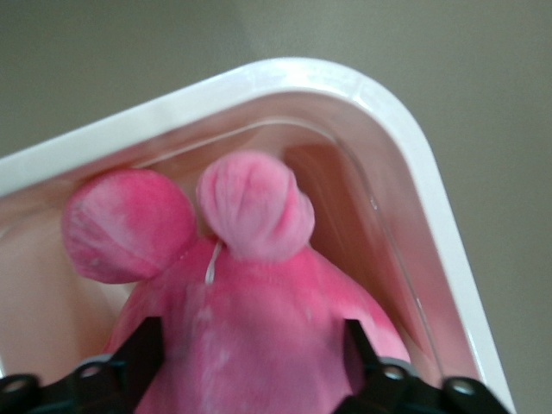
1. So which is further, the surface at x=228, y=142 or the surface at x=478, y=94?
surface at x=478, y=94
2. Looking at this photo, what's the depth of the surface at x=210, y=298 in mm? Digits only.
154
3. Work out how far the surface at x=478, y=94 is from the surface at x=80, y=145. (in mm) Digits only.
297
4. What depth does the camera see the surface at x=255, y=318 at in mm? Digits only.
148
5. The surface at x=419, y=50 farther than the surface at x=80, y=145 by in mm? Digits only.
143
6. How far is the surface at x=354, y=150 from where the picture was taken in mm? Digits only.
191
